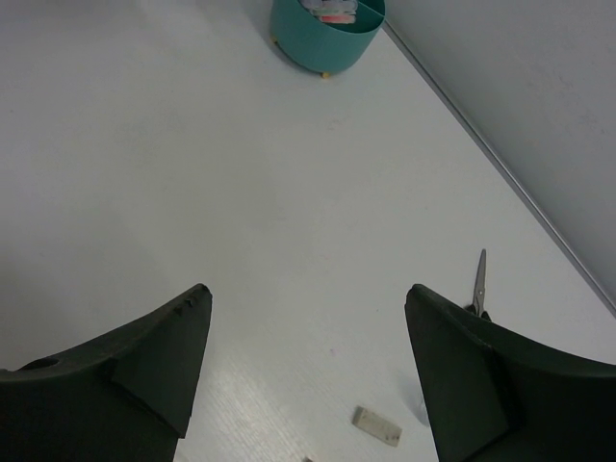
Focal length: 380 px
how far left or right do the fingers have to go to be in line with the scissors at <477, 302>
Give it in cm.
Right by 23.3cm

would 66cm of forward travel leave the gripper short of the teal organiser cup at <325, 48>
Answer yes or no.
No

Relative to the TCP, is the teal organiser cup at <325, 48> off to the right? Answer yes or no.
Yes

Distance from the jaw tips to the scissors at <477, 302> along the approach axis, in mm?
194mm

